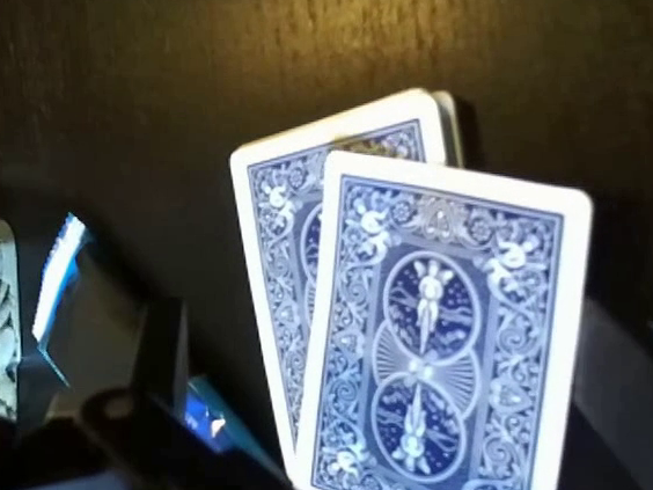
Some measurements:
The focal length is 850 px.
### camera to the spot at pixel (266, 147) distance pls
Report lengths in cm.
Somewhere near 22.0 centimetres.

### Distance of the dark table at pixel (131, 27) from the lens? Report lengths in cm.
The camera is 25.9 centimetres from the dark table at pixel (131, 27).

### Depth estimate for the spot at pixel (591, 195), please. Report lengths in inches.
The spot at pixel (591, 195) sits about 6.8 inches away.

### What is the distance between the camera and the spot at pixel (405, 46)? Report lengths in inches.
The depth is 7.7 inches.

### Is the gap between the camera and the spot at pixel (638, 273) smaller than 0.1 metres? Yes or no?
no

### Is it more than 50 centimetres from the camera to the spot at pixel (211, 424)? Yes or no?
no

